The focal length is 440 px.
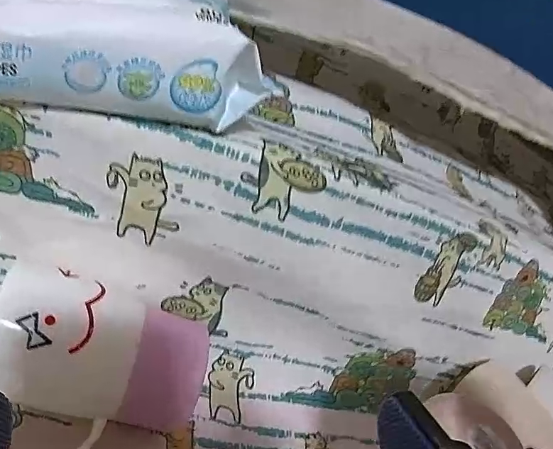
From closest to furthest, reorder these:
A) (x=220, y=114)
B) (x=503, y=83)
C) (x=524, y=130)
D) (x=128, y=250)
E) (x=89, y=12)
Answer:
(x=89, y=12)
(x=220, y=114)
(x=128, y=250)
(x=503, y=83)
(x=524, y=130)

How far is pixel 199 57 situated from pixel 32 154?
98 mm

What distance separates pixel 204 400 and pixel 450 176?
264 mm

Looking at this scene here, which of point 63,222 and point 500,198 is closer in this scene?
point 63,222

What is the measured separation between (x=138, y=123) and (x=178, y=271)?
90 millimetres

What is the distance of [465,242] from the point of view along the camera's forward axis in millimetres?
279

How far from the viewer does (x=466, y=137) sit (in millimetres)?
431

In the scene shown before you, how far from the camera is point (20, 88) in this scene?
168mm

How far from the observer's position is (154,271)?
0.245 meters

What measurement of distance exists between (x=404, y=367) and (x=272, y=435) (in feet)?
0.395

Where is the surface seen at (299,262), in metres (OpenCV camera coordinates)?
(0.013, 0.021, 0.252)

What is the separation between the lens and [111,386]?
0.183 m

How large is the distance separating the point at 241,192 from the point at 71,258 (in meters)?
0.103

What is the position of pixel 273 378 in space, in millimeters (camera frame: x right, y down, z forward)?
(0, 107, 292)

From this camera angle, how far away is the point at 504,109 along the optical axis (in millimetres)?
288

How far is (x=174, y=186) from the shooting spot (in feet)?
0.712

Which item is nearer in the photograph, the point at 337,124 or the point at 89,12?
the point at 89,12

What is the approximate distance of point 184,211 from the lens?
0.224 m

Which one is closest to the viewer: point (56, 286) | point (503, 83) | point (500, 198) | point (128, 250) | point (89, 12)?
point (89, 12)

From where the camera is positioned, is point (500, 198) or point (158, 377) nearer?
point (158, 377)

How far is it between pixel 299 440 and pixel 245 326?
0.085 metres

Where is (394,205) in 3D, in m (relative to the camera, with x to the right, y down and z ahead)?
(0.071, -0.012, 0.256)

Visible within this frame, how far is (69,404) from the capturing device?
0.179 m
